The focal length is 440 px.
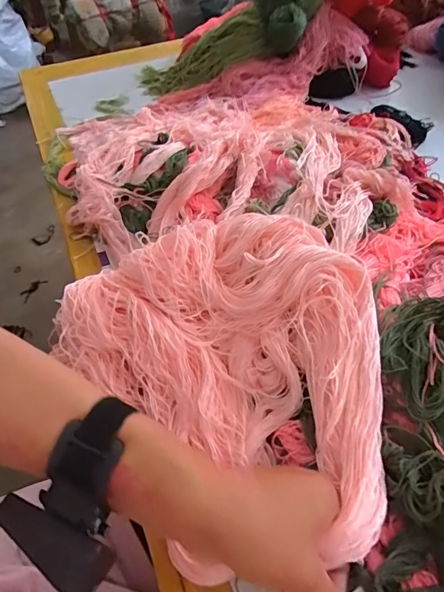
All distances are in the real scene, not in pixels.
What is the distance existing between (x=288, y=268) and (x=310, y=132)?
248 mm

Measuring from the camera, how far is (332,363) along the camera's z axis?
0.334 metres

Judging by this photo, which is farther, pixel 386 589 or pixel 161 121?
pixel 161 121

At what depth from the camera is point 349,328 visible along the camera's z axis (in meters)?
0.342

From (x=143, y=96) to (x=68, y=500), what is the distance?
71.8cm

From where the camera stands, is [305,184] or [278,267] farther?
[305,184]

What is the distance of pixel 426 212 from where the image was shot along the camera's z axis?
48.9 cm

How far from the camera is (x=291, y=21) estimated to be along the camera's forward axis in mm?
659

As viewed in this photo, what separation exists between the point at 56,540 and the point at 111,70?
0.862 m

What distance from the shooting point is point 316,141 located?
0.522 meters

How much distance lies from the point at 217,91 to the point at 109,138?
24.7 cm

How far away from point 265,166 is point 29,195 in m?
1.414

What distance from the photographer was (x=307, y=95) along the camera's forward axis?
2.380 ft

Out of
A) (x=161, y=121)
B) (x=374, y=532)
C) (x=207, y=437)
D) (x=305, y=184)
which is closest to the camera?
(x=374, y=532)

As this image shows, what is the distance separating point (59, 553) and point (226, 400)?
0.161 metres

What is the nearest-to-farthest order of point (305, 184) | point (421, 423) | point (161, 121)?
1. point (421, 423)
2. point (305, 184)
3. point (161, 121)

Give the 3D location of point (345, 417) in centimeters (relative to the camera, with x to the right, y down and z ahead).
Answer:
(8.6, 8.5, 31.3)

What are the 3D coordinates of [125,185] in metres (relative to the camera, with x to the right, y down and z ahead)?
(-0.117, -0.134, 0.520)

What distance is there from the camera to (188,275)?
1.274 feet

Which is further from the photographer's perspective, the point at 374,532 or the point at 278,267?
the point at 278,267

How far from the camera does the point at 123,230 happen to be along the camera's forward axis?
495 millimetres

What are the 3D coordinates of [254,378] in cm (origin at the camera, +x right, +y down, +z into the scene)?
(2.7, 6.8, 36.7)

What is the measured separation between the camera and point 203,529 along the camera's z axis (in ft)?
0.771
